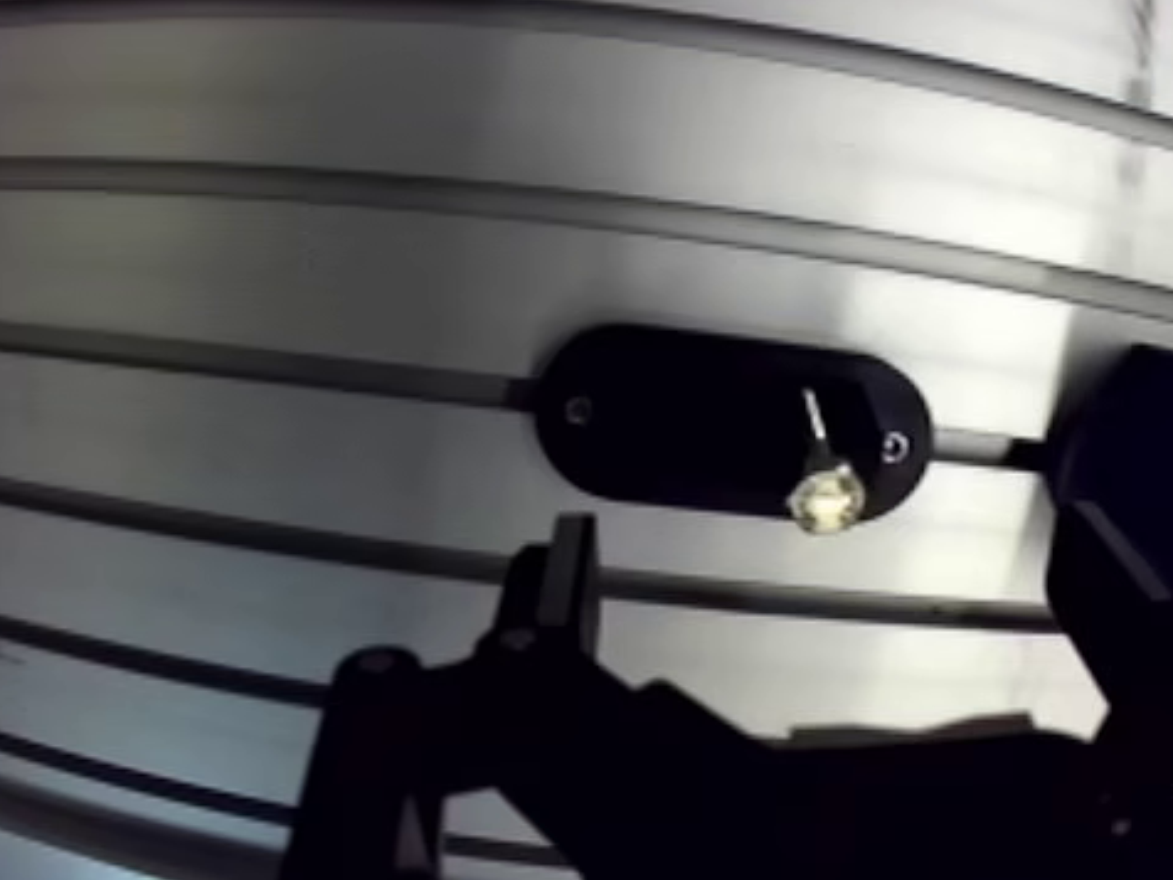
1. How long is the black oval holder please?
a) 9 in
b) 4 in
b
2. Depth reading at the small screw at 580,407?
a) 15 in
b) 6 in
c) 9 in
c
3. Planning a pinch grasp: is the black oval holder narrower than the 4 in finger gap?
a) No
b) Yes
b
